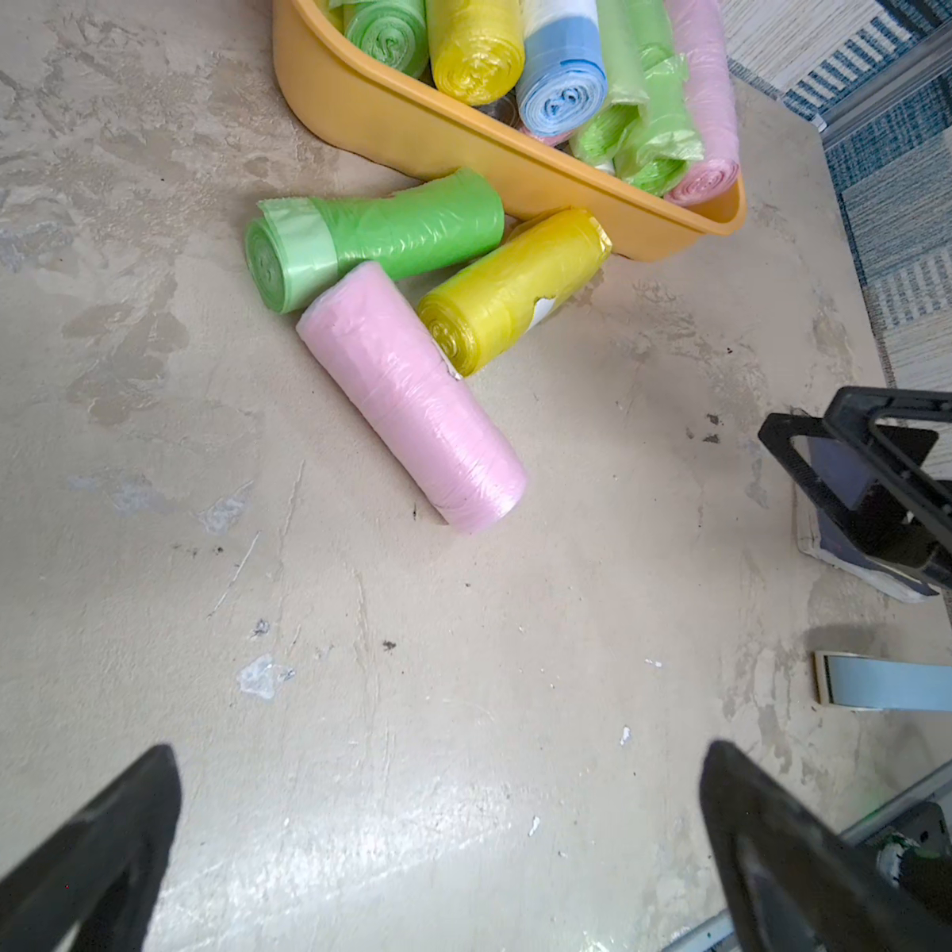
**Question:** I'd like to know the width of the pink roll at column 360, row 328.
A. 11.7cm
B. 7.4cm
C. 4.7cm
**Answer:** C. 4.7cm

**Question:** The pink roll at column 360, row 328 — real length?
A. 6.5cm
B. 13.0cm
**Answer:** B. 13.0cm

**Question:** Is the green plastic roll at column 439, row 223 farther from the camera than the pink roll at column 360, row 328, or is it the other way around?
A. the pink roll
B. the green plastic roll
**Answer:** B. the green plastic roll

